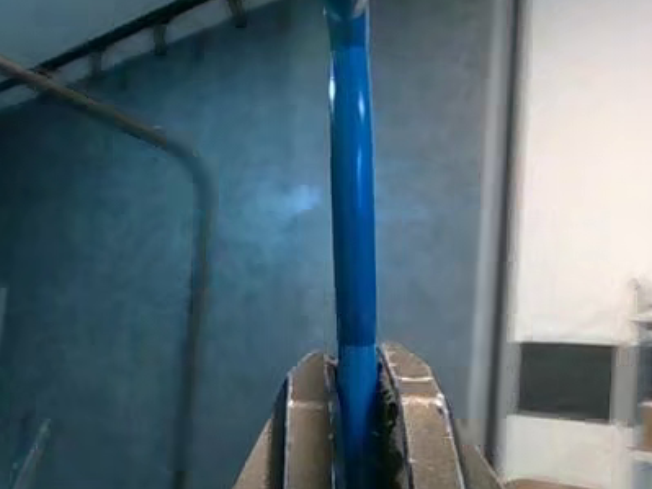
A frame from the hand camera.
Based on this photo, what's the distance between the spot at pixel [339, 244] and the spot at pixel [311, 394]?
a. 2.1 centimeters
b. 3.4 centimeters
a. 2.1 centimeters

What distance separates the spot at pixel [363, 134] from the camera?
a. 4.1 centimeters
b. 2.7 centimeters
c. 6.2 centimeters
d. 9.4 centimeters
d. 9.4 centimeters

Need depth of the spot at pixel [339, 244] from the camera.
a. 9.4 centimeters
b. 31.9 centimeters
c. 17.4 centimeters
a. 9.4 centimeters

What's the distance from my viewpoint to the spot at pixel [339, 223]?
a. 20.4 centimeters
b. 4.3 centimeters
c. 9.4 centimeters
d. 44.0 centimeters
c. 9.4 centimeters

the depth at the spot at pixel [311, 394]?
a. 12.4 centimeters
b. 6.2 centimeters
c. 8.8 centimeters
c. 8.8 centimeters

